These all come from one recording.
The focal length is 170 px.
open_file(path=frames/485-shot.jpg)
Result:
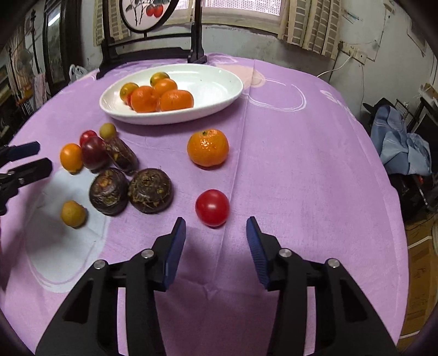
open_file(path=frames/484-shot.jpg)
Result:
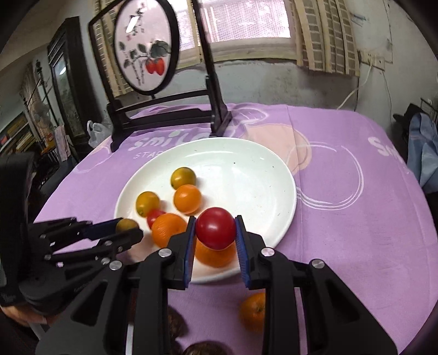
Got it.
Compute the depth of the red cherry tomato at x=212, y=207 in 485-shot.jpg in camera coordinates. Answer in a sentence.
Looking through the camera, the red cherry tomato at x=212, y=207 in 485-shot.jpg is about 12.6 centimeters away.
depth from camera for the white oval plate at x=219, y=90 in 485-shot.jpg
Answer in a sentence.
The white oval plate at x=219, y=90 in 485-shot.jpg sits 28.4 centimeters from the camera.
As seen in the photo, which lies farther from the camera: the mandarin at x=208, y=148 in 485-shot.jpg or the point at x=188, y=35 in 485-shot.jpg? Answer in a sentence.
Of the mandarin at x=208, y=148 in 485-shot.jpg and the point at x=188, y=35 in 485-shot.jpg, the one with the larger depth is the point at x=188, y=35 in 485-shot.jpg.
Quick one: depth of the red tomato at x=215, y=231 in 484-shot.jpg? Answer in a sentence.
The camera is separated from the red tomato at x=215, y=231 in 484-shot.jpg by 10.3 centimeters.
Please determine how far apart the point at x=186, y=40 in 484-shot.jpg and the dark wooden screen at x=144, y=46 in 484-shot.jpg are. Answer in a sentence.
In the real scene, the point at x=186, y=40 in 484-shot.jpg and the dark wooden screen at x=144, y=46 in 484-shot.jpg are separated by 73.4 centimeters, point to point.
